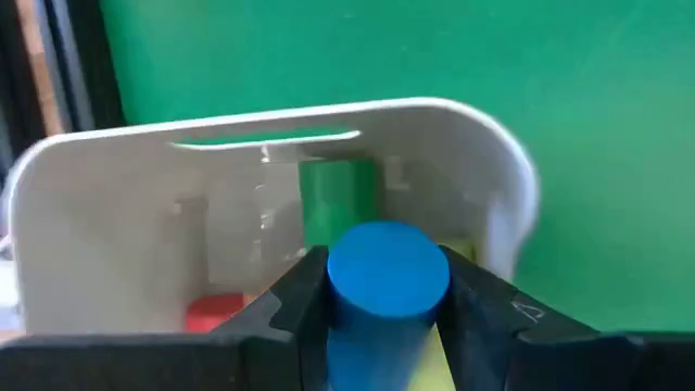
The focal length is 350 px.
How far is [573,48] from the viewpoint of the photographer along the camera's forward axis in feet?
0.44

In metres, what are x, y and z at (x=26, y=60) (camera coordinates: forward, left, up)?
(0.180, 0.168, 0.072)

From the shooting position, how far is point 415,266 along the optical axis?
85mm

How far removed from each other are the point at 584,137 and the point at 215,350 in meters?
0.15

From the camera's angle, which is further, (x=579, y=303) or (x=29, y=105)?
(x=29, y=105)

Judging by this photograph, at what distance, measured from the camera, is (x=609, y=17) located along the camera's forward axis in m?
0.13

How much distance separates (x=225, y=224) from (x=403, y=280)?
11.1cm

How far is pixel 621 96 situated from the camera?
13.3 centimetres

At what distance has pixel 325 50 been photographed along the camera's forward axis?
0.16 m

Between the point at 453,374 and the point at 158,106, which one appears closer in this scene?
the point at 453,374

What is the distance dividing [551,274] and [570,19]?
101mm

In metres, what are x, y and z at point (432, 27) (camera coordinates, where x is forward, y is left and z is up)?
(0.145, -0.034, 0.071)

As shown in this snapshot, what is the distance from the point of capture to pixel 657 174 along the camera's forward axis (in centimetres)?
13.3

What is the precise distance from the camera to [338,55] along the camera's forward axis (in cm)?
15.5

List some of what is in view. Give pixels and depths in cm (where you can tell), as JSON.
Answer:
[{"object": "blue block", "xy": [388, 276], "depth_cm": 8.3}, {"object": "green block", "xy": [338, 196]}]

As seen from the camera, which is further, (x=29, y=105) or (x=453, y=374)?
(x=29, y=105)

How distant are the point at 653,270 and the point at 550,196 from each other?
4.8 centimetres

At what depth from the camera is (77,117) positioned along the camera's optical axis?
0.17 meters
